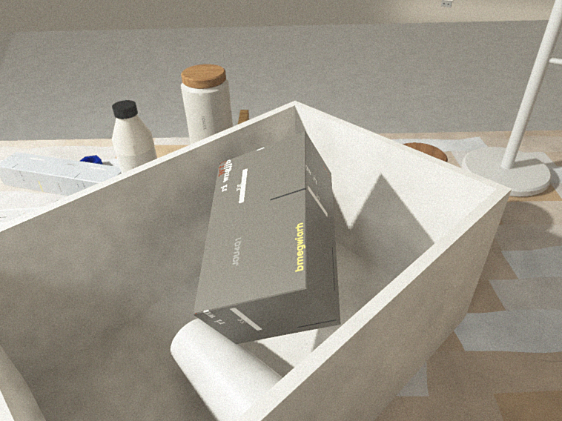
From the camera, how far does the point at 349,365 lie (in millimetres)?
274

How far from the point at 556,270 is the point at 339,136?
1.018ft

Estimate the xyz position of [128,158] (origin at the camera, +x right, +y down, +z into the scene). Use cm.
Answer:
(-20.5, -7.0, 58.3)

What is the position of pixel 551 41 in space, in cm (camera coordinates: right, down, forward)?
(34.6, -21.7, 55.4)

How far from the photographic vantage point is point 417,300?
12.42 inches

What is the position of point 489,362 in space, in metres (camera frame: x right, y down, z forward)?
(0.205, 0.149, 0.428)

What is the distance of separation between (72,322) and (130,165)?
0.781 ft

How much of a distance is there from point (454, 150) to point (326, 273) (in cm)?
50.1

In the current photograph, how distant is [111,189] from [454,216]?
317mm

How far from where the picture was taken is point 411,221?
1.491ft

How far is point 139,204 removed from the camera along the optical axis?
0.42 m

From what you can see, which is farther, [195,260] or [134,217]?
[195,260]

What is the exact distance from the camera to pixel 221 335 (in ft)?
1.28

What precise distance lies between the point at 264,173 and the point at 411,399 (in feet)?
0.81

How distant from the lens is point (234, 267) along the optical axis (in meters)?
0.35

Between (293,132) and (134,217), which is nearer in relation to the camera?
(134,217)

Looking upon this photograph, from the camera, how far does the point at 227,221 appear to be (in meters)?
0.39

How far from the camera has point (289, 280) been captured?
1.038ft

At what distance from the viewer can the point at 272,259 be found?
13.23 inches

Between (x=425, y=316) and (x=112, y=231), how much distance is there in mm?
290

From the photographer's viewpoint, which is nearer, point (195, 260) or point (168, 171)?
point (168, 171)
